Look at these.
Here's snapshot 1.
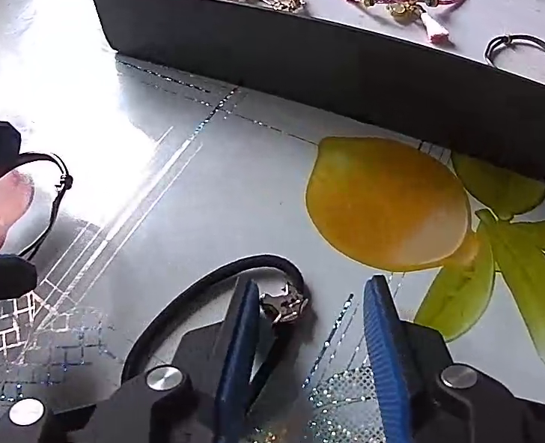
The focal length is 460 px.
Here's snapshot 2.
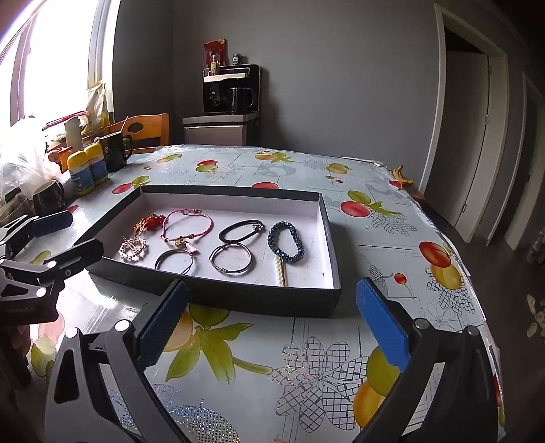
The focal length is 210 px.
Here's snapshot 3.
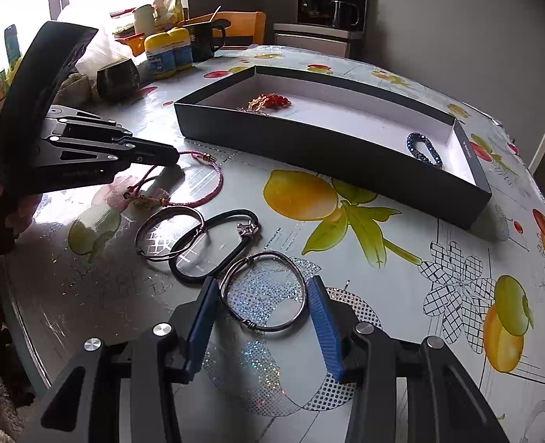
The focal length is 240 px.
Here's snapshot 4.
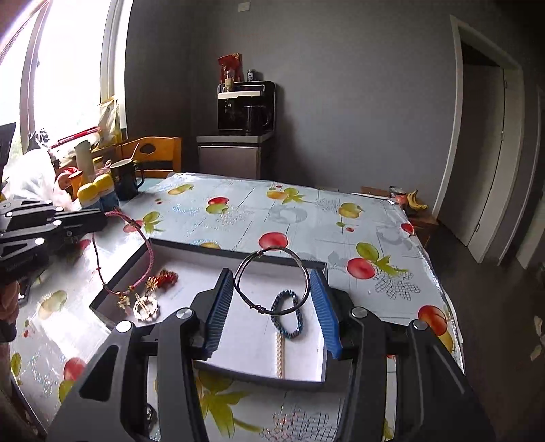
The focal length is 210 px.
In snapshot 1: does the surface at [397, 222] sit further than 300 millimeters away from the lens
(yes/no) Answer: No
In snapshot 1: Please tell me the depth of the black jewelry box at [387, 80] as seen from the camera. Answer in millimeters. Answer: Approximately 146 millimeters.
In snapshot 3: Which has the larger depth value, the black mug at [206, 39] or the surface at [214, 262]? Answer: The black mug at [206, 39] is farther.
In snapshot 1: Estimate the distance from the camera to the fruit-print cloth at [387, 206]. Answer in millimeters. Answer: 149 millimeters.
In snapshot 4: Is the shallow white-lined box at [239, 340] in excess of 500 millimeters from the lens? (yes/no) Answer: No
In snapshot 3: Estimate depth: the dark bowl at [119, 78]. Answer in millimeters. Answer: The camera is 320 millimeters from the dark bowl at [119, 78].
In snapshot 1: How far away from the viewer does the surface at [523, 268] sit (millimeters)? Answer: It's 132 millimeters away.
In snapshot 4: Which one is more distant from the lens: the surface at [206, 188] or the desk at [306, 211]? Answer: That would be the surface at [206, 188].
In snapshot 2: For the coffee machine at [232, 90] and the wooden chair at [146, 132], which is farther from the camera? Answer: The coffee machine is further.
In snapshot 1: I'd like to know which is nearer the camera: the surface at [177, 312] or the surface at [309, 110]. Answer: The surface at [177, 312] is closer.
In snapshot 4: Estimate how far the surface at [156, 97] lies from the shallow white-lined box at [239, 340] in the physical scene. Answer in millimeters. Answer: It's about 1434 millimeters.
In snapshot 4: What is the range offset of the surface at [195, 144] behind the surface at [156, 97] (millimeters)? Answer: Just about 541 millimeters.
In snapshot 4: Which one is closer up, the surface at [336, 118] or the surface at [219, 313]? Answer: The surface at [219, 313] is closest.
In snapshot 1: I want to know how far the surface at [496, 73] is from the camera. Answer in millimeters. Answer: Close to 123 millimeters.
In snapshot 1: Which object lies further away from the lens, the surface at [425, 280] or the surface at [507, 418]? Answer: Probably the surface at [425, 280].
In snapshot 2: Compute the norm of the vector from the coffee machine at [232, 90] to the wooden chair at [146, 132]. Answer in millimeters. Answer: 649 millimeters or so.
